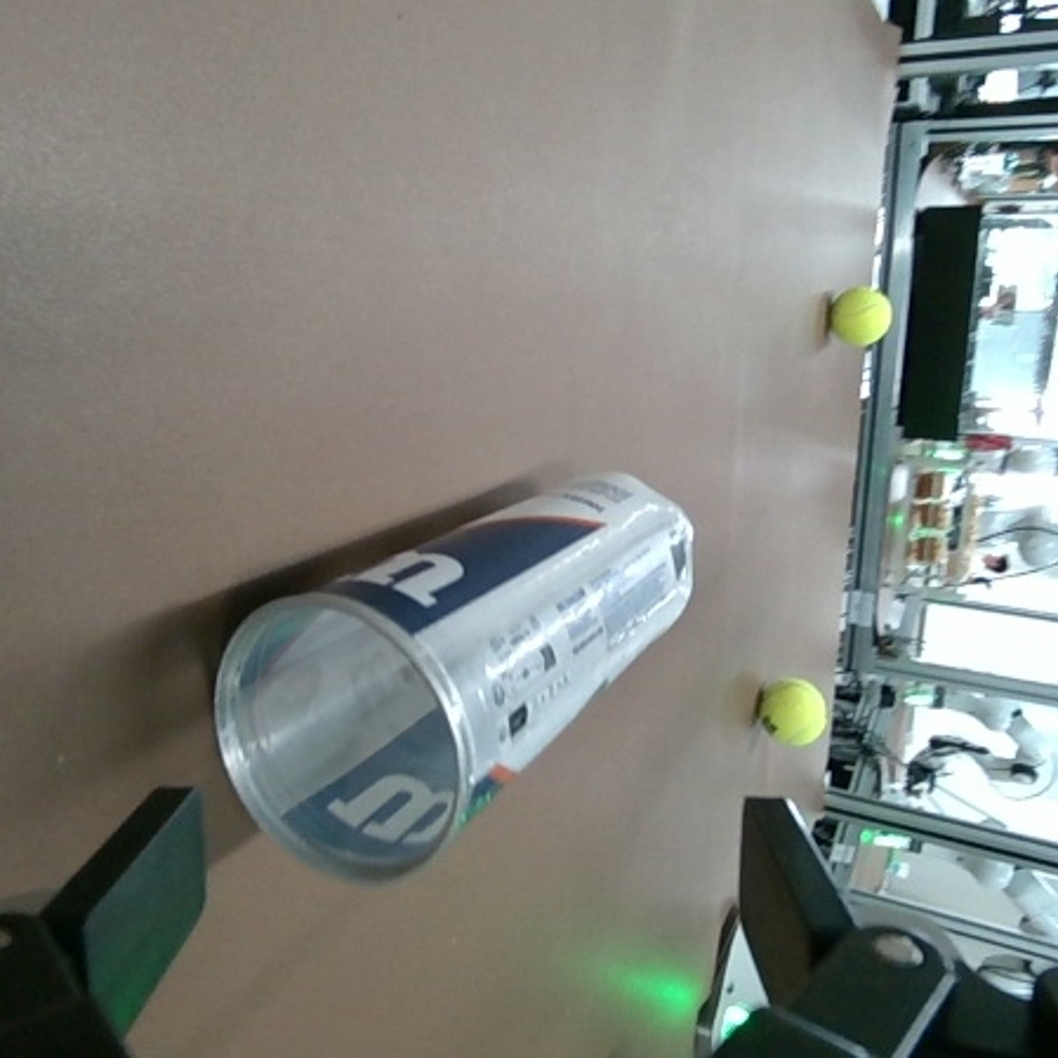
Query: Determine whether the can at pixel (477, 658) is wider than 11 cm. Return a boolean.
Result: False
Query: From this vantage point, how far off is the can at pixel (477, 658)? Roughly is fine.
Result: 24 cm.
